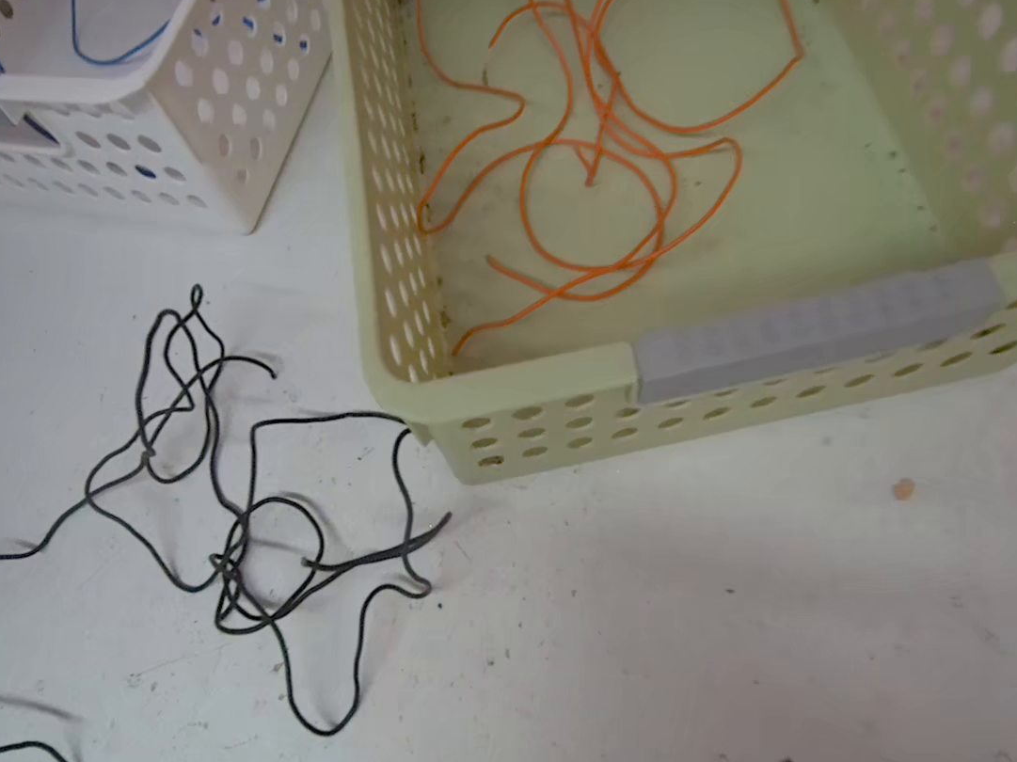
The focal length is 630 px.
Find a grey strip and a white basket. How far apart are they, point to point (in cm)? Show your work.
Grey strip: at (904, 310), depth ≈ 14.0 cm
White basket: at (170, 130), depth ≈ 23.2 cm
Difference in the image plane ≈ 22.4 cm
Depth difference = 23.2 − 14.0 = 9.2 cm
Total distance = √(difference in the image plane² + depth difference²) = √(22.4² + 9.2²) = 24.2 cm
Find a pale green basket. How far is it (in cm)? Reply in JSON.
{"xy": [1004, 122], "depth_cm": 19.9}
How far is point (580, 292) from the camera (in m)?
0.250
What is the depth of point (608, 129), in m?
0.274
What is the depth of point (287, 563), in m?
0.234
